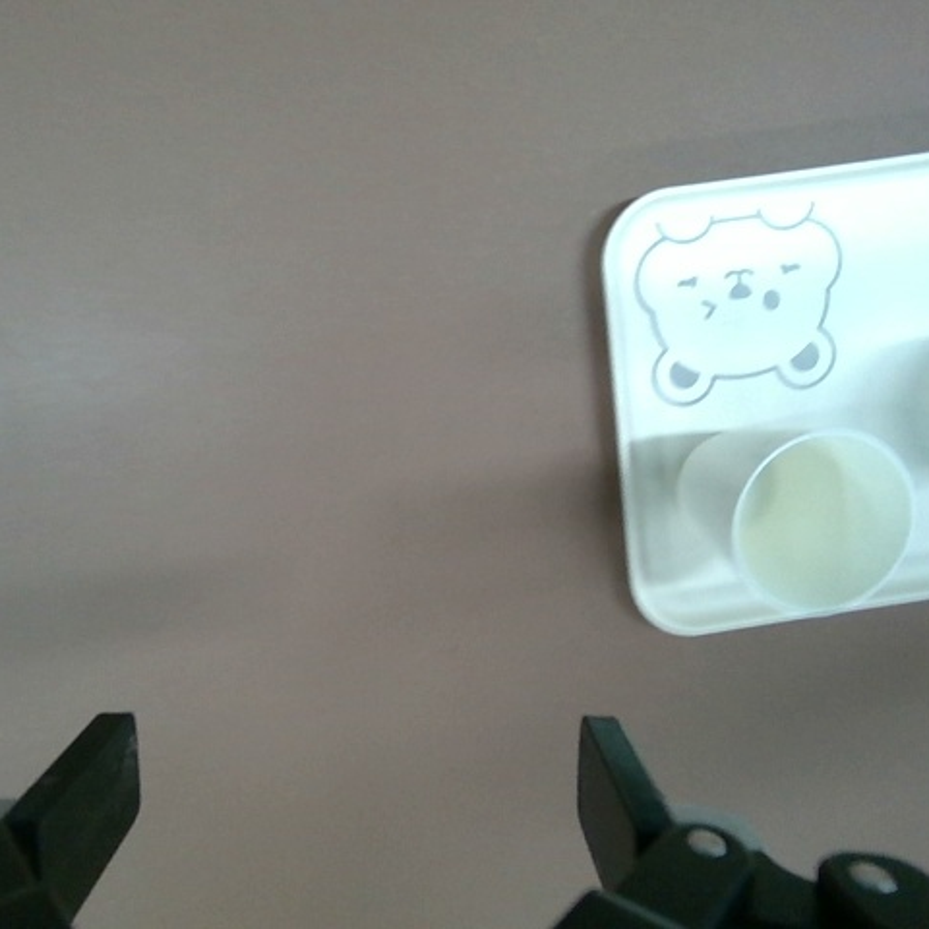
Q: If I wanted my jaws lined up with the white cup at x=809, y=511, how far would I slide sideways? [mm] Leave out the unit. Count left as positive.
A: -207
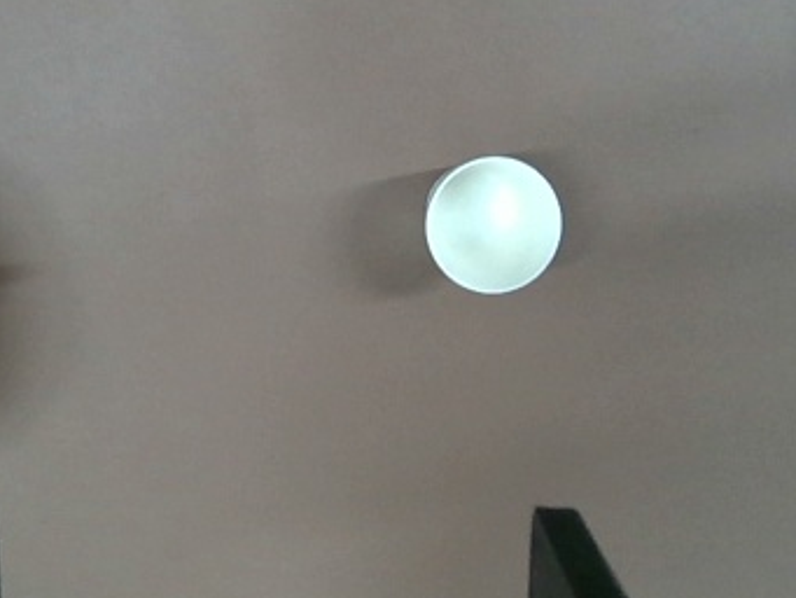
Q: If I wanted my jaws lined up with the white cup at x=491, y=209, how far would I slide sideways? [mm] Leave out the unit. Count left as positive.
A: -108
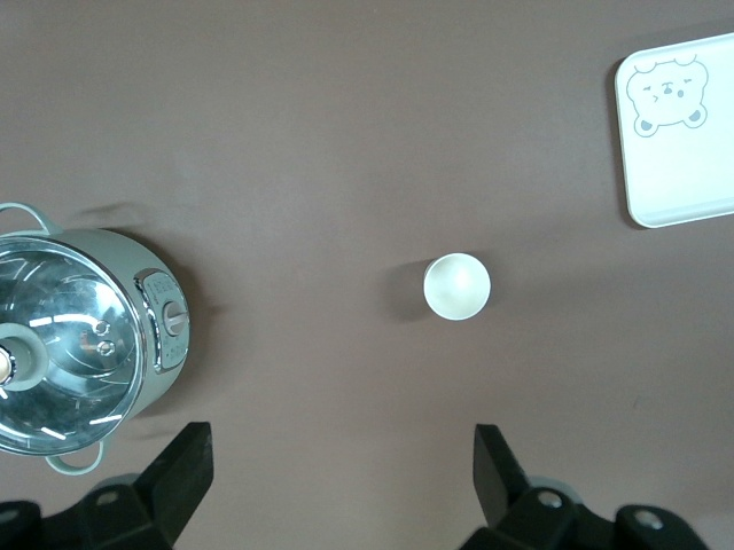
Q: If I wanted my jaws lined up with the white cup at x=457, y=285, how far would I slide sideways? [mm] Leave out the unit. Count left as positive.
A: -111
